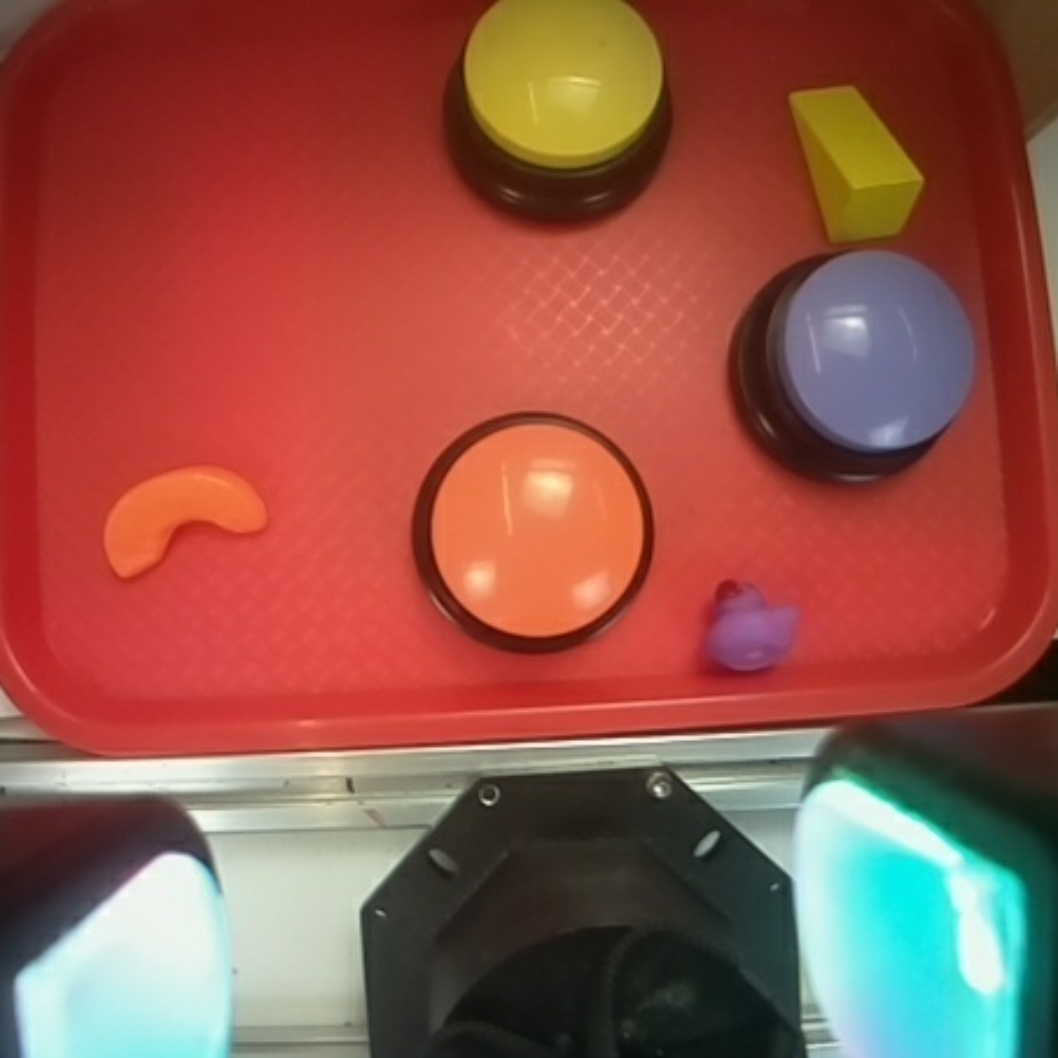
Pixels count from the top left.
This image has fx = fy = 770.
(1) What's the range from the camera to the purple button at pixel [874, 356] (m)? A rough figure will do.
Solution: About 0.27 m.
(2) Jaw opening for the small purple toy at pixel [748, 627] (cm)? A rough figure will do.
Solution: About 3 cm.
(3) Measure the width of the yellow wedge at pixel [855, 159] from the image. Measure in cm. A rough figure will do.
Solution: About 3 cm.
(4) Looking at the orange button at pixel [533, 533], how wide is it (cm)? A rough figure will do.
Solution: About 8 cm.
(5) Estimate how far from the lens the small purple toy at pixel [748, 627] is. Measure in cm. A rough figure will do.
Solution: About 28 cm.
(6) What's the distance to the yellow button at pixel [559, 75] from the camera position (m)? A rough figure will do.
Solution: About 0.26 m.
